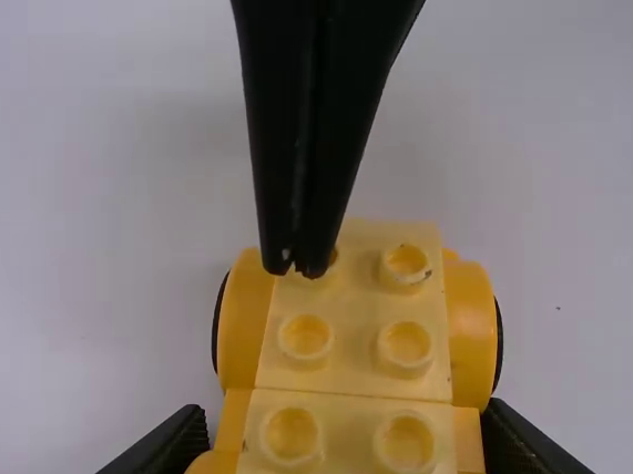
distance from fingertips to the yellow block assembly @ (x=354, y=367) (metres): 0.030
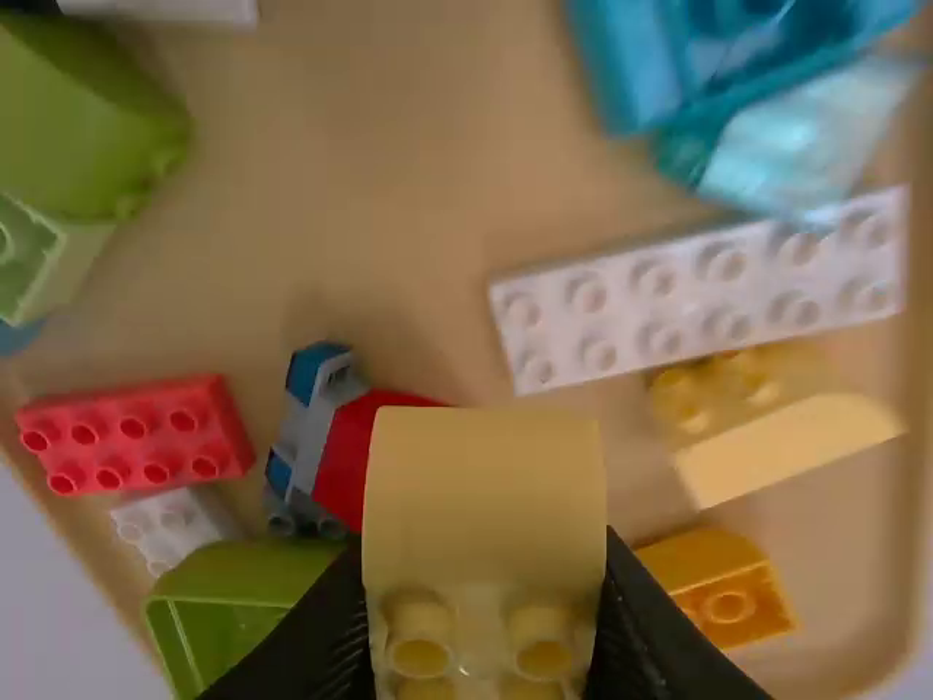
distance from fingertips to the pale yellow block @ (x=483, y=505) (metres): 0.023
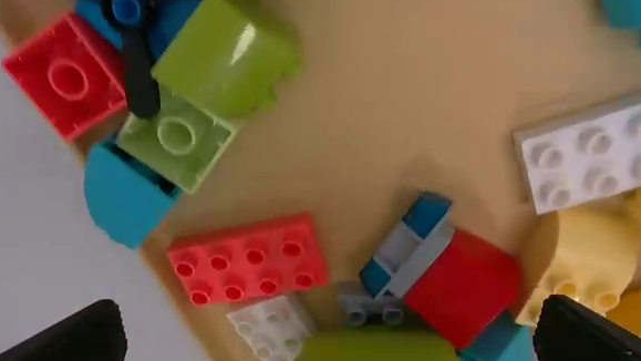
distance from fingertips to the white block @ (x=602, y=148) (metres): 0.121
